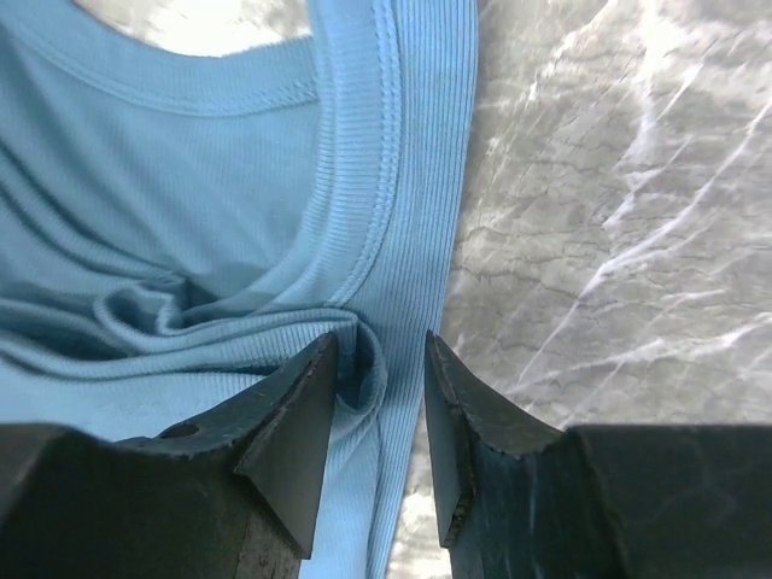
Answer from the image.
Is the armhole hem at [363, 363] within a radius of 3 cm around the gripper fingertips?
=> yes
